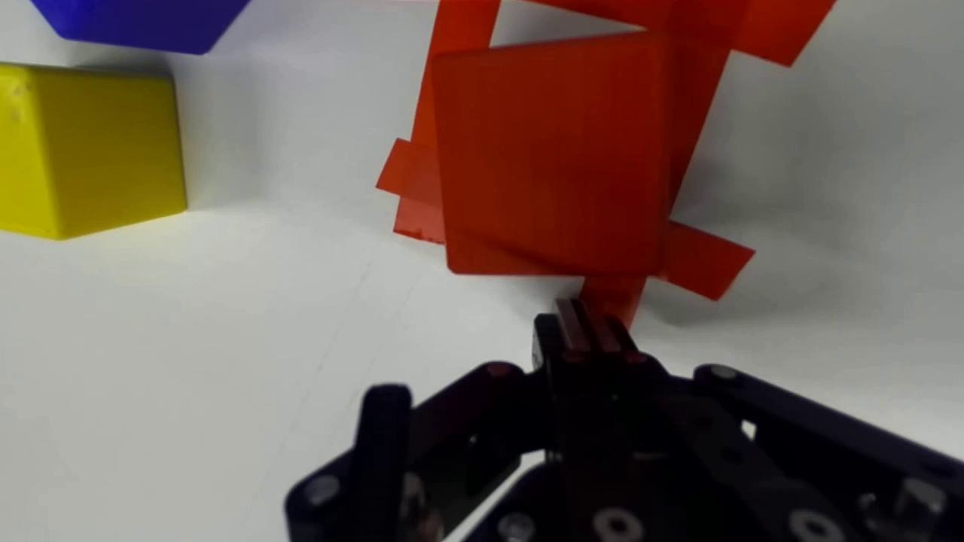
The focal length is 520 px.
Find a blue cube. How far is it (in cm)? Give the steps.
Location: (147, 22)
Endpoints: (51, 27), (229, 27)
Size in pixels = 229 − 51 = 178 px
Physical size ≈ 5.0 cm
Depth = focal length × physical size / size in pixels = 520 × 5.0 / 178 = 14.6 cm
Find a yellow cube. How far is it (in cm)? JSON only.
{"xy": [114, 154], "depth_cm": 16.5}
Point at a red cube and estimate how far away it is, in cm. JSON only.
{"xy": [555, 159], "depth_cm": 10.8}
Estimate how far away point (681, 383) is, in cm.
11.8
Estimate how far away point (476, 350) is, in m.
0.183
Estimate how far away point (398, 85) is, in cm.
16.3
